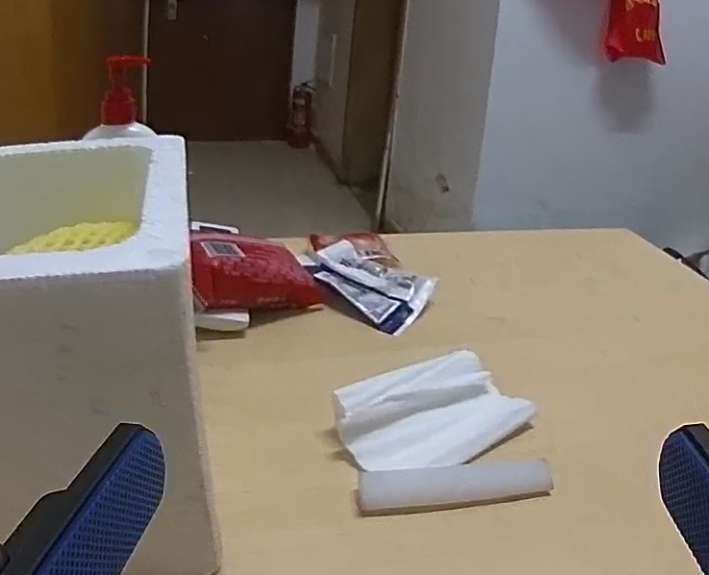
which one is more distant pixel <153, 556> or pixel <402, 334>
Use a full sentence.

Of pixel <153, 556> and pixel <402, 334>, the one with the larger depth is pixel <402, 334>.

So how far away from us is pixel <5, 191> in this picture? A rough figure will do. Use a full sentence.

From the viewpoint of this photo, pixel <5, 191> is 29 centimeters away.

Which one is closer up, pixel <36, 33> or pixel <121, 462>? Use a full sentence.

Looking at pixel <36, 33> and pixel <121, 462>, the camera sits closer to pixel <121, 462>.

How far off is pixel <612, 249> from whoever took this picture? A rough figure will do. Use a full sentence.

From where the picture was taken, pixel <612, 249> is about 65 centimeters away.

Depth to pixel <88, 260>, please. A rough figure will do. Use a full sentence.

Seen from the camera, pixel <88, 260> lies at a depth of 17 centimeters.

